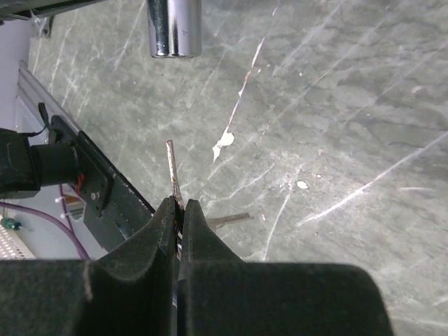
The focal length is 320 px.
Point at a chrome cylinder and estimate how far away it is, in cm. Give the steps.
Position in the image: (174, 4)
Edges: (149, 24), (201, 24)
Apparent size = 201 - 149 = 52 px
True size ≈ 2.3 cm
Depth = focal length * true size / apparent size = 320 * 2.3 / 52 = 14.2 cm
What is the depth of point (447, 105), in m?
0.176
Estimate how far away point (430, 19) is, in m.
0.177
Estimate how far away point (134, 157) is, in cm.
39.9
